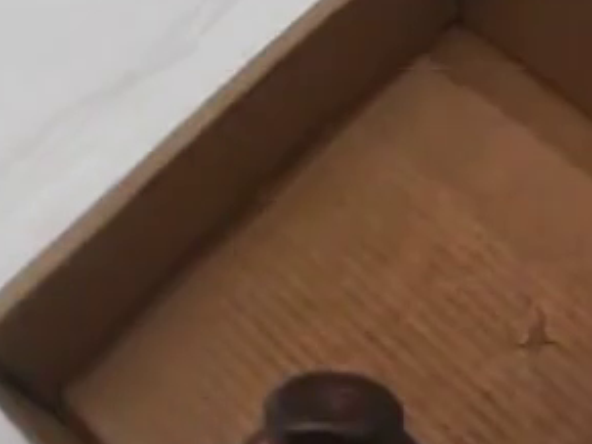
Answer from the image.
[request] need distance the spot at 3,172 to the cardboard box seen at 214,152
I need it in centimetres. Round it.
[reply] 7 centimetres
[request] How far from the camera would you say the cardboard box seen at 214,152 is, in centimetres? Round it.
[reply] 23 centimetres
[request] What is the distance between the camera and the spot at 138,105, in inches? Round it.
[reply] 11 inches
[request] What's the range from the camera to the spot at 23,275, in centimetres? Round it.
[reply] 21 centimetres
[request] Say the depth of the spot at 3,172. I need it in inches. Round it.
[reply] 11 inches
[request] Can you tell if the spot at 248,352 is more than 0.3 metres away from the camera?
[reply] no
